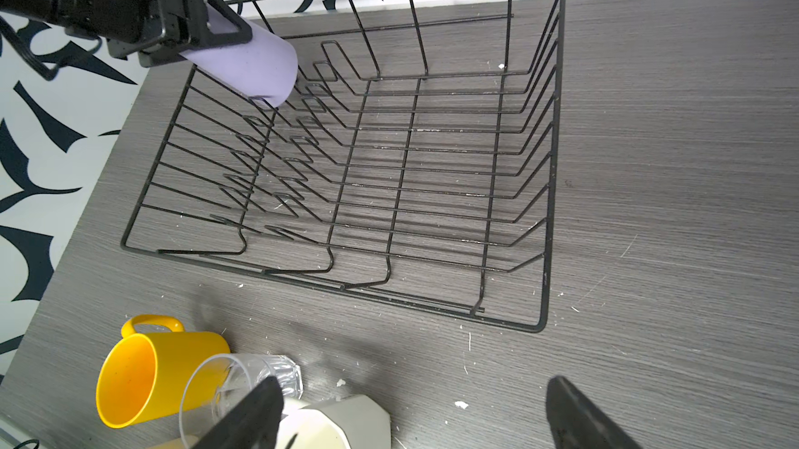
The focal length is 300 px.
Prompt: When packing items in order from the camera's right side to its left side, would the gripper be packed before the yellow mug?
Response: yes

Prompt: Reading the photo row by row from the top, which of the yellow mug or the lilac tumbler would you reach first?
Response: the lilac tumbler

